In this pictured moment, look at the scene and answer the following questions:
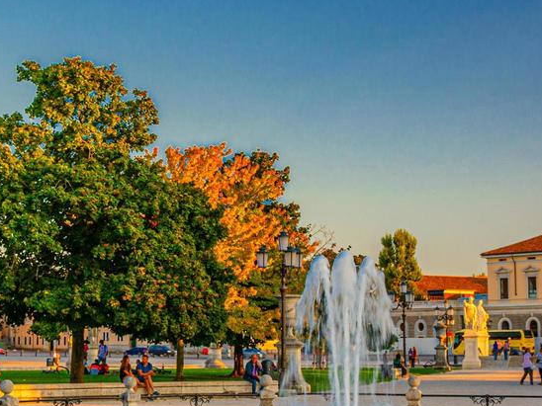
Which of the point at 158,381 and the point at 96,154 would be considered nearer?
the point at 96,154

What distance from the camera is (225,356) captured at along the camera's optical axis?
2992 inches

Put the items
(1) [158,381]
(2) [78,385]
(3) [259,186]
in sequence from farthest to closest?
(3) [259,186] → (1) [158,381] → (2) [78,385]

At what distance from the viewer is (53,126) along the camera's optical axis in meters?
33.9

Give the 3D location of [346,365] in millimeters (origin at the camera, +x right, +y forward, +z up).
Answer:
(1672, 23779, -3623)

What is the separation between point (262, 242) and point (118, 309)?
581 inches

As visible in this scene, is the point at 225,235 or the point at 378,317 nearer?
the point at 378,317

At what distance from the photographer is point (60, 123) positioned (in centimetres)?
3382

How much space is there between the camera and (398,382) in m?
48.1

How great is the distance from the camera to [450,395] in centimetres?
2441

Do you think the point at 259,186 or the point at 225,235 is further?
the point at 259,186

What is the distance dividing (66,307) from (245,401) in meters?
5.90

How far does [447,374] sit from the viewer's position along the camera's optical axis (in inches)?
2101

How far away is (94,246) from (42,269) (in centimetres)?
176

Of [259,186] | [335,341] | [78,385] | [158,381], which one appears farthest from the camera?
[259,186]

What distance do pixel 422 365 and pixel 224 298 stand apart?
117 ft

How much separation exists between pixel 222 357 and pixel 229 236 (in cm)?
3034

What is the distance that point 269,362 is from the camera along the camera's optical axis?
5054 cm

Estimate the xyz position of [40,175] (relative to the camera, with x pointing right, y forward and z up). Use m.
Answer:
(-7.07, 32.35, 0.84)

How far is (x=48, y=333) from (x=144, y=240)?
4038 millimetres

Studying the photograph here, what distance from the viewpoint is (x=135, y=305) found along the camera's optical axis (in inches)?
1267

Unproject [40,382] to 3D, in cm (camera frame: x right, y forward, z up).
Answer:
(-877, 4033, -683)

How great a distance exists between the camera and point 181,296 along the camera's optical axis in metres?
33.2
